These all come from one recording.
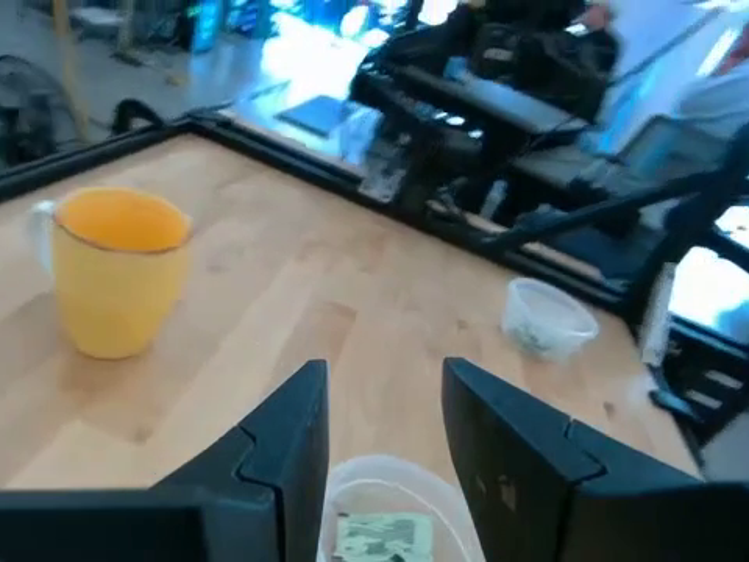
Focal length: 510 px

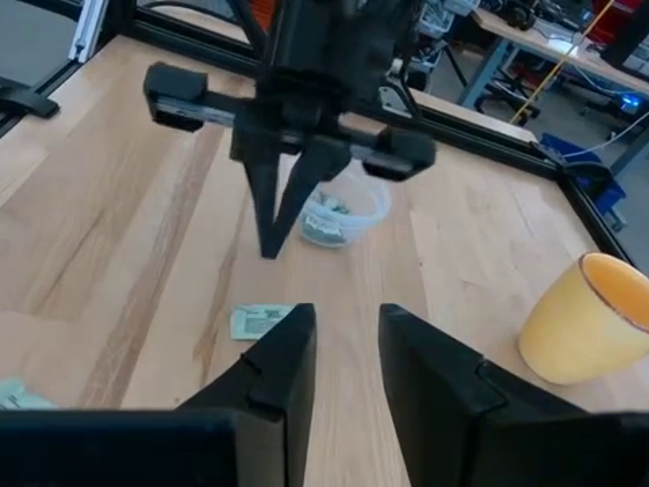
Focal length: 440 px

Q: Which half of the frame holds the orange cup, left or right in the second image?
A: Right.
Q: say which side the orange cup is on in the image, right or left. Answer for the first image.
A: Left.
